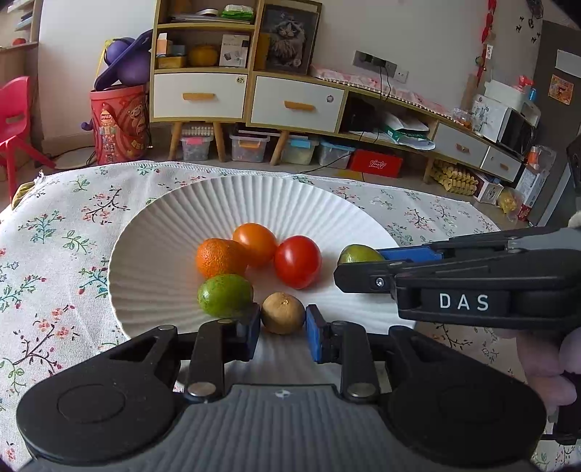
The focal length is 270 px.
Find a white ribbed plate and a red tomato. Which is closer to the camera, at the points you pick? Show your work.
White ribbed plate: pixel (154, 277), depth ≈ 16.3 cm
Red tomato: pixel (297, 257), depth ≈ 18.7 cm
Compare the depths: 16.3 < 18.7
Closer: white ribbed plate
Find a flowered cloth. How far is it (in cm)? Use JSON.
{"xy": [57, 240], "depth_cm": 19.0}
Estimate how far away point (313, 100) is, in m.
0.954
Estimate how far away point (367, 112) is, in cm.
107.9
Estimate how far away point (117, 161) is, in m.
0.946
